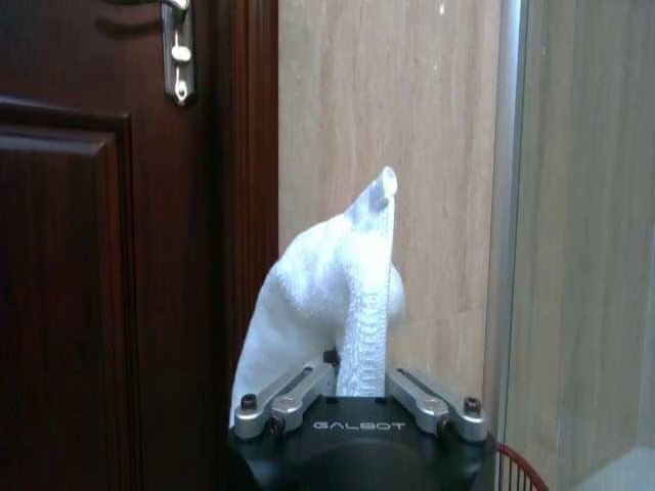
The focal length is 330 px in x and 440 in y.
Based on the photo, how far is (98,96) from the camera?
0.462 m

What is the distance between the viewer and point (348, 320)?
0.547ft

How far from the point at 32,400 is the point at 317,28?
0.561 meters

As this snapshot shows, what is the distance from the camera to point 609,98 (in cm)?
92.0

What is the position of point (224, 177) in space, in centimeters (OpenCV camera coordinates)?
(-15.1, -7.7, 47.4)

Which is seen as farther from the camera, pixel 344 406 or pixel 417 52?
pixel 417 52

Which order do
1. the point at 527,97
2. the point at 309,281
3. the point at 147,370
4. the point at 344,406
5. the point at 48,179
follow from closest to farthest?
1. the point at 344,406
2. the point at 309,281
3. the point at 48,179
4. the point at 147,370
5. the point at 527,97

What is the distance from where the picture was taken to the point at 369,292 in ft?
0.539

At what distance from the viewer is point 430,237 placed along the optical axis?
2.071 ft

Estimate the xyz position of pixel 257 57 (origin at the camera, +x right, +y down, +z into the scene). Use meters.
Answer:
(-0.099, -0.193, 0.446)

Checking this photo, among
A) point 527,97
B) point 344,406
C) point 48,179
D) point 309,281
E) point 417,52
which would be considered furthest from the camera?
point 527,97

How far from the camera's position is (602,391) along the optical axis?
39.56 inches

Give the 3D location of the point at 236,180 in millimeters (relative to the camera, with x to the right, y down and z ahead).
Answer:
(-128, -71, 454)

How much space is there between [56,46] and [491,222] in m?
0.763

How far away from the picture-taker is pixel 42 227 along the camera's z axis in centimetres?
44.6

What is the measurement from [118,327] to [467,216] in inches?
24.80

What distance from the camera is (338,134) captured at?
52.9cm

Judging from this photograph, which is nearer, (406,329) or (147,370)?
(147,370)

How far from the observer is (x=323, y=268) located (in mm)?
185

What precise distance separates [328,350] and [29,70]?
0.502 meters

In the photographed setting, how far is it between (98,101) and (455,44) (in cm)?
60.1

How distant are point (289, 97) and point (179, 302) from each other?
29.0 cm

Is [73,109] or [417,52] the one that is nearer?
[73,109]
